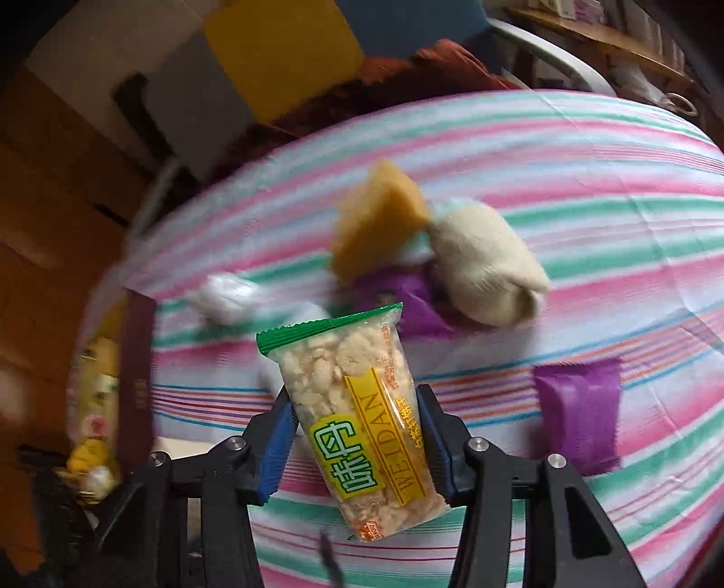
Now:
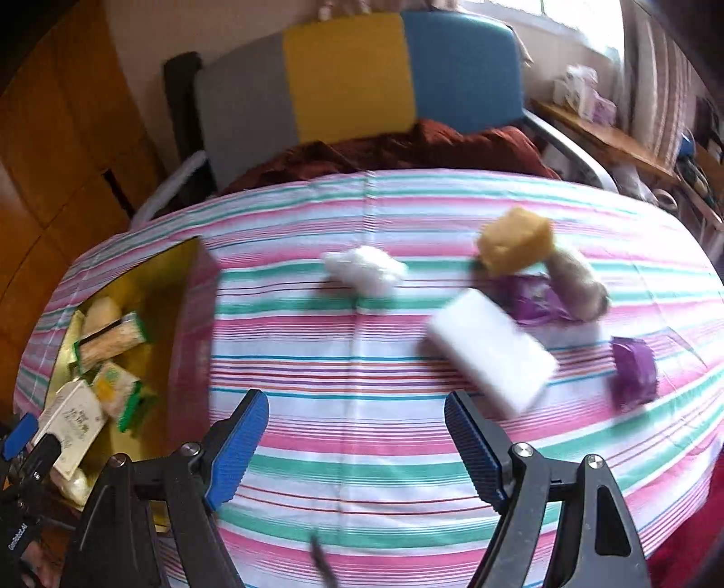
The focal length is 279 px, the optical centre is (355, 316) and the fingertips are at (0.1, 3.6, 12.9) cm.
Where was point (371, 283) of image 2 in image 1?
[220, 312]
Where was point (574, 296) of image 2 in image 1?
[461, 295]
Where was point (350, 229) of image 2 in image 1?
[235, 239]
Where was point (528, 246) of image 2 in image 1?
[374, 231]
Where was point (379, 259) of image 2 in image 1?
[222, 287]
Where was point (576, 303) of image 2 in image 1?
[468, 305]
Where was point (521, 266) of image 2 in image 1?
[386, 255]
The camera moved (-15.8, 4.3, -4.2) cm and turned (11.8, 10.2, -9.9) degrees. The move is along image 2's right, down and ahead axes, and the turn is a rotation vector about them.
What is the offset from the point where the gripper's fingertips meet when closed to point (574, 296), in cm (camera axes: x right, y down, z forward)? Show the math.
Same point in image 1: (461, 295)
Lens distortion: too large to triangulate
Estimated depth ≈ 17.9 cm
Right of the camera ≈ 18.3 cm
Down from the camera ≈ -1.6 cm
From the fingertips = (right, down, depth) − fingertips = (18.3, -1.6, 17.9) − (0.1, 3.6, 12.9) = (18.2, -5.2, 5.0) cm
If I closed now, would that point be between the fingertips? no
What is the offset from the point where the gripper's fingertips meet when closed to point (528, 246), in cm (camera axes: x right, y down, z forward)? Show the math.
Same point in image 1: (374, 231)
Lens distortion: too large to triangulate
Estimated depth ≈ 19.3 cm
Right of the camera ≈ 14.3 cm
Down from the camera ≈ -5.8 cm
From the fingertips = (right, down, depth) − fingertips = (14.3, -5.8, 19.3) − (0.1, 3.6, 12.9) = (14.2, -9.4, 6.4) cm
If I closed now, would that point be between the fingertips? no
